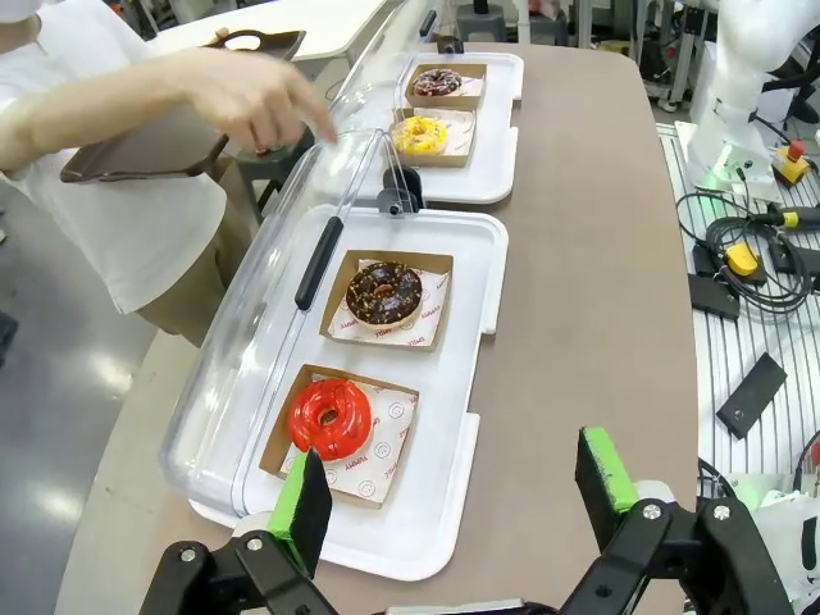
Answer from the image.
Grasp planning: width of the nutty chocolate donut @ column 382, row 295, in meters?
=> A grasp on the nutty chocolate donut @ column 382, row 295 requires a jaw opening of about 0.09 meters.
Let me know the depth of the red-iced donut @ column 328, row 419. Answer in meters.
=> The estimated depth of the red-iced donut @ column 328, row 419 from the camera is 0.48 meters.
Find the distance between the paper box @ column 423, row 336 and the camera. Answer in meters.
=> The paper box @ column 423, row 336 sits 0.55 meters from the camera.
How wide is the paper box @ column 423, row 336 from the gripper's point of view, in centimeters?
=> Measured across, the paper box @ column 423, row 336 comes to 15 centimeters.
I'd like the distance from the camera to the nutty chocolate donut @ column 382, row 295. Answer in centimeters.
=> The range from the camera to the nutty chocolate donut @ column 382, row 295 is 55 centimeters.
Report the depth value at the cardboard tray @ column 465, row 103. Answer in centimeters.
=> Along the camera's viewing axis, the cardboard tray @ column 465, row 103 is 77 centimeters out.
